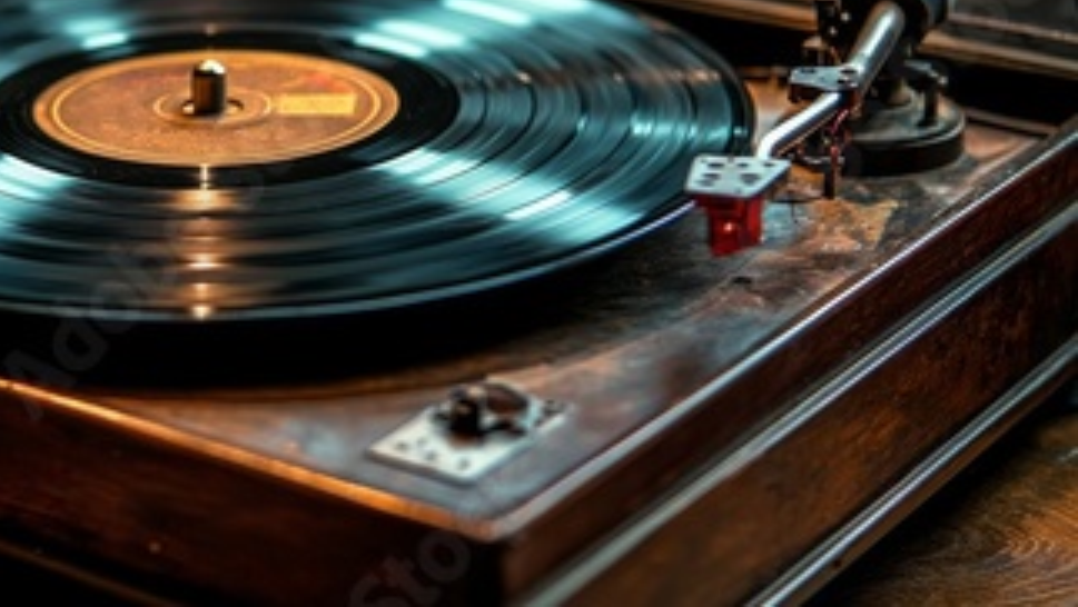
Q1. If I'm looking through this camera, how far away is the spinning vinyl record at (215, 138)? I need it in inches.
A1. Somewhere near 41.3 in.

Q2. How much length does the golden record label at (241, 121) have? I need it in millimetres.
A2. Best guess, 103 mm.

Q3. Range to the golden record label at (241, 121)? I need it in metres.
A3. That's 1.063 m.

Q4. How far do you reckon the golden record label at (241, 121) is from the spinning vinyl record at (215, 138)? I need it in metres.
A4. Approximately 0.017 m.

